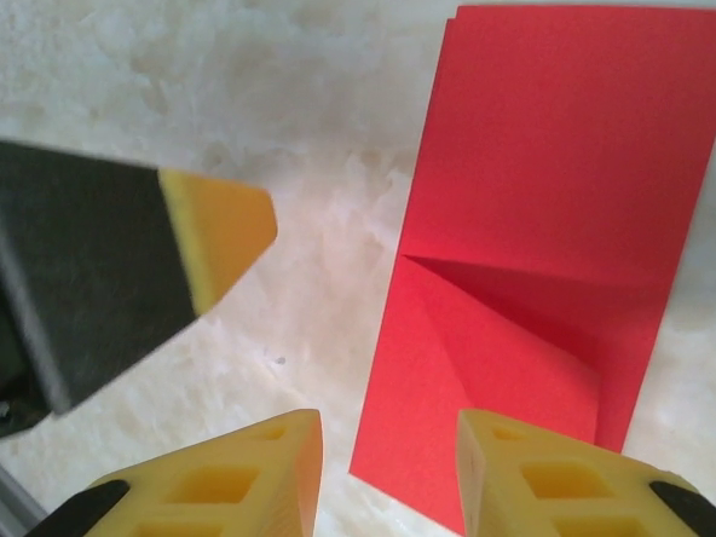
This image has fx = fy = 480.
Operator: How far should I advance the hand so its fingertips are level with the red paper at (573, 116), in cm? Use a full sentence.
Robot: Projected onto the approach axis, the distance from the fingertips to the red paper at (573, 116) comes to 9 centimeters.
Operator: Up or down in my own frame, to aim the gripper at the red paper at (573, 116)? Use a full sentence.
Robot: For pointing at the red paper at (573, 116), the required vertical shift in the gripper frame is up.
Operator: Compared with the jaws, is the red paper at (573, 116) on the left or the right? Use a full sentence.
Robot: Compared with the jaws, the red paper at (573, 116) is off to the right.
